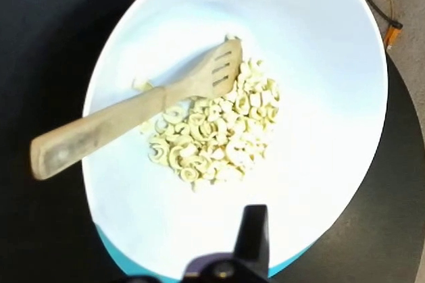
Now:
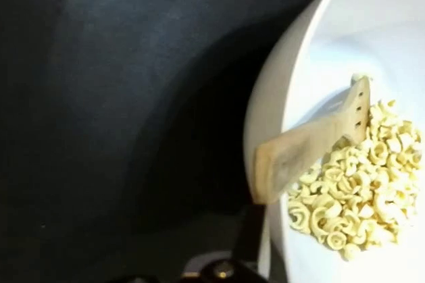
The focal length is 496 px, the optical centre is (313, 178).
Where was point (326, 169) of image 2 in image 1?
[190, 113]
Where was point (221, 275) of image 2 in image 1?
on the gripper
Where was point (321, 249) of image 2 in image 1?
[175, 179]
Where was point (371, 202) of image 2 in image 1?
[224, 146]
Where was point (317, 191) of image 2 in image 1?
[179, 131]
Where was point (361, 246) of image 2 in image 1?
[211, 181]
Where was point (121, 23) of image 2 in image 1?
out of view
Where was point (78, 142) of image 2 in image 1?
out of view
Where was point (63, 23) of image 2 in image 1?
out of view
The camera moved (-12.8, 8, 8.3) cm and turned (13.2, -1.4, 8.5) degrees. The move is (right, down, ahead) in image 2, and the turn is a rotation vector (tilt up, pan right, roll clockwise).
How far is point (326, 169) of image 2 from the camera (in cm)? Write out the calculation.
Same point in image 1: (190, 113)
Lens distortion: small
With the camera's turn undone = (190, 113) rotated by (-13.2, 1.4, -8.5) degrees = (203, 245)
Disparity in x = 203 − 326 = -123 px
Pixels from centre = 203 − 313 = -110 px
Depth = (focal length × move right − pixels from centre × move ahead) ÷ disparity = (496 × (-12.8) − (-110) × 8.3) ÷ (-123) = (-6348.8 − (-913)) ÷ (-123) = -5435.8 ÷ (-123) = 44.2 cm
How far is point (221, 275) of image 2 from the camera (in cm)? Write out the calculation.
Same point in image 1: it moves with the camera, so can't triangulate
Estimated depth ≈ 11.4 cm
